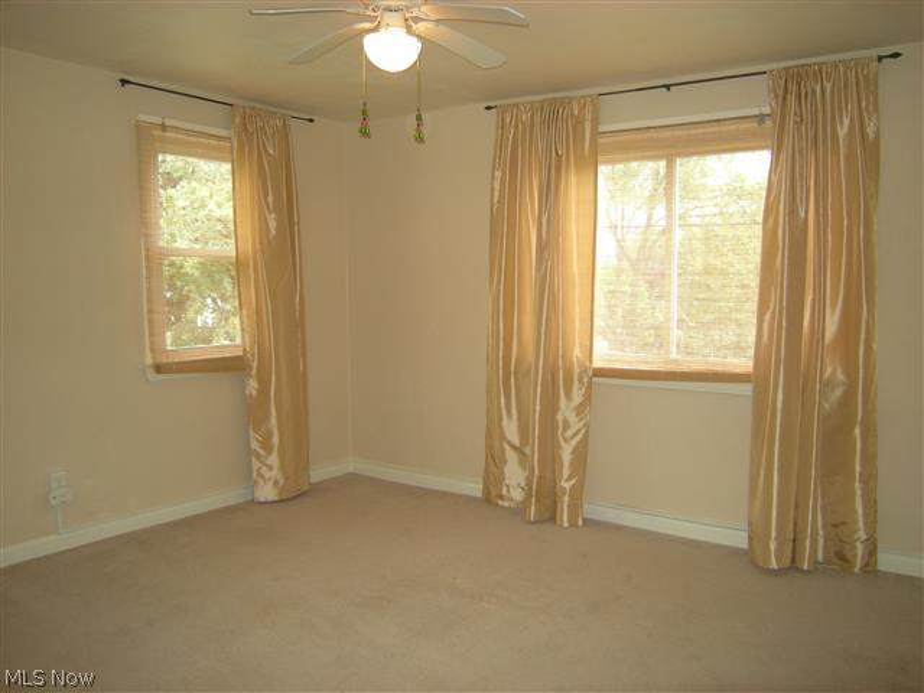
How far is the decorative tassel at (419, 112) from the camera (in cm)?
242.0
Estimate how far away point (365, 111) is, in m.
2.403
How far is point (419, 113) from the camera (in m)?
2.403
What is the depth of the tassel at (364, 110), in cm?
242.0
